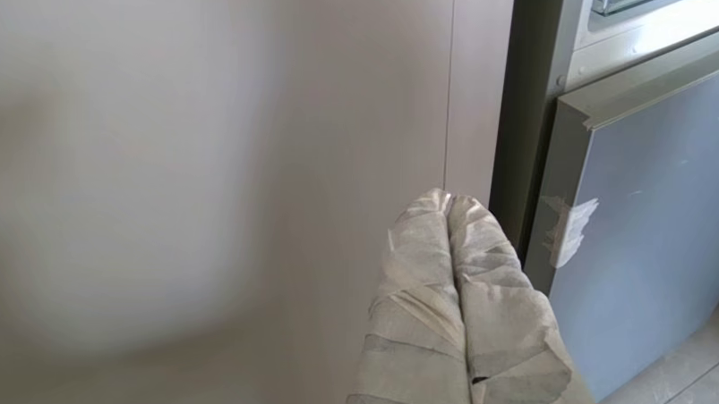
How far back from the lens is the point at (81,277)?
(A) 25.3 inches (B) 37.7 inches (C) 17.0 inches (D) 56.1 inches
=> C
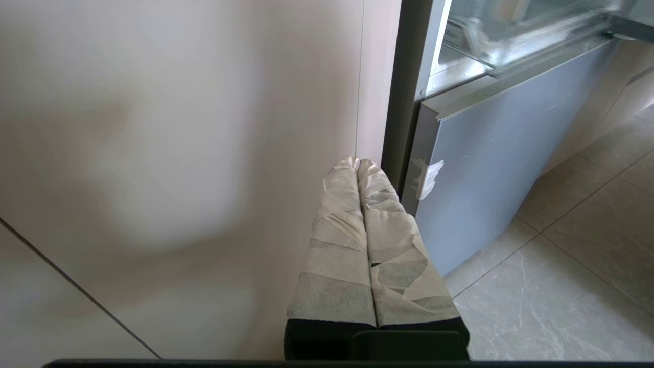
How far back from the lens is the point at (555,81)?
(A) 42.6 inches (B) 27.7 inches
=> B
